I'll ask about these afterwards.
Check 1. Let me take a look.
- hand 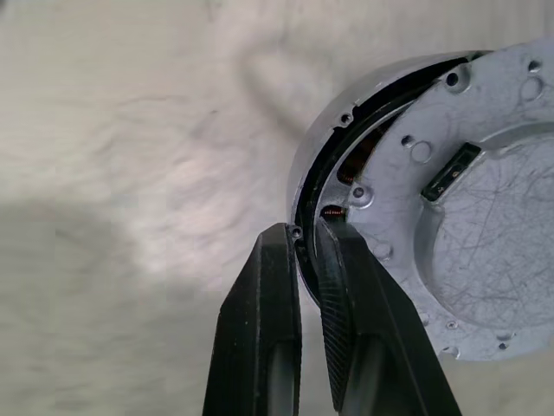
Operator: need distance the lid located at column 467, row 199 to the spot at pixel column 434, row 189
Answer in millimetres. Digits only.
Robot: 8
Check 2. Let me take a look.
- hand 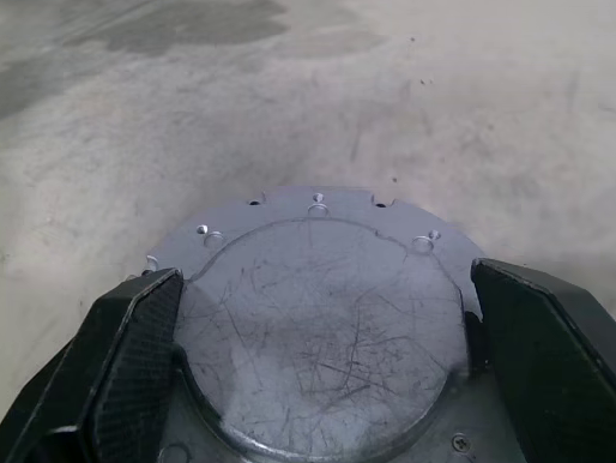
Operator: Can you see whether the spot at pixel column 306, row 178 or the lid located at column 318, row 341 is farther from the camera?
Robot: spot at pixel column 306, row 178
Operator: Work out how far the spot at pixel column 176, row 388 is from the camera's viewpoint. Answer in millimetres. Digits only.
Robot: 90
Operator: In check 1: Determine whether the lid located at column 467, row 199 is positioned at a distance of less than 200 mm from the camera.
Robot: Yep
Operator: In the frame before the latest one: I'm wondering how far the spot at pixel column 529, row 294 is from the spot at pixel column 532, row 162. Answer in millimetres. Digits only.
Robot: 37
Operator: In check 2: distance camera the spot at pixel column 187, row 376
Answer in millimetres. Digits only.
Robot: 90
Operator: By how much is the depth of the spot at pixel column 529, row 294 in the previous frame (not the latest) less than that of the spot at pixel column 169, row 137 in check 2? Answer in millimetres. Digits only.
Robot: 126
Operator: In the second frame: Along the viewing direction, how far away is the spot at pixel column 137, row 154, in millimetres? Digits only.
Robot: 214
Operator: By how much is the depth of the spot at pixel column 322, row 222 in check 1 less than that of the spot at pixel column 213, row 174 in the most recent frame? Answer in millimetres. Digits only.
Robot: 102
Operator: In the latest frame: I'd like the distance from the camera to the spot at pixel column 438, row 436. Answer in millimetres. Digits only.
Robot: 82
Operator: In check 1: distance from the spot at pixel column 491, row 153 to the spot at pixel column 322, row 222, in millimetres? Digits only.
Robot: 44
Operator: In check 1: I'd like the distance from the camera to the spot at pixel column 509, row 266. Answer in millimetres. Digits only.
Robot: 89
